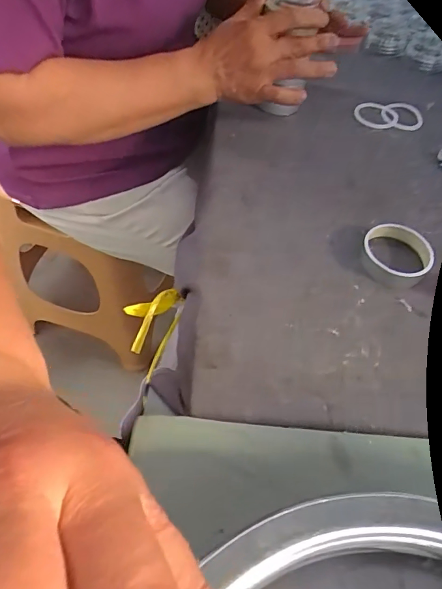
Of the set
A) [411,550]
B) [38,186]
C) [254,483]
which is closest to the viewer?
[411,550]

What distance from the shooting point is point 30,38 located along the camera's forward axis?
414 mm

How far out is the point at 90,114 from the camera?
45.7 centimetres

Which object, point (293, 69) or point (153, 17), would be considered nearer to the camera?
point (293, 69)

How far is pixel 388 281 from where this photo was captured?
388 millimetres

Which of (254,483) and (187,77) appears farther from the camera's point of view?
(187,77)

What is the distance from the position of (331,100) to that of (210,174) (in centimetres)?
22.0

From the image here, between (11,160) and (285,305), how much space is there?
0.443m

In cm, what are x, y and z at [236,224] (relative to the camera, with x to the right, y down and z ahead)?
(1.5, -6.9, 42.7)

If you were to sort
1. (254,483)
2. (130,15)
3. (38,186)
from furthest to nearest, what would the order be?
(38,186) → (130,15) → (254,483)

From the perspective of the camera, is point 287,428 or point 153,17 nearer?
point 287,428

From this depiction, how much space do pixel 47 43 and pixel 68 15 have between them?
37mm

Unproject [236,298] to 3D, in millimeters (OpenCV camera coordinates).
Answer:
(14, 4, 375)

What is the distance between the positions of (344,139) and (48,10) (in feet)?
1.091

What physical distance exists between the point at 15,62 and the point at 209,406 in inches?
14.37

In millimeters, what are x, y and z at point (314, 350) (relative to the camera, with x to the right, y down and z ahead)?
(75, 45, 351)

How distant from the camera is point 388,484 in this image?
0.299 m

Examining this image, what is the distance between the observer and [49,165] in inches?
23.05

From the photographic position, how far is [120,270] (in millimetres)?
801

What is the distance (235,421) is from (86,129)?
1.128ft

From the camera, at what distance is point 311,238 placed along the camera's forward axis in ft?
1.391

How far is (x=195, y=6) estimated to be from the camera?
55.5 cm

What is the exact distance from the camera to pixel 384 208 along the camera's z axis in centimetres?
44.0
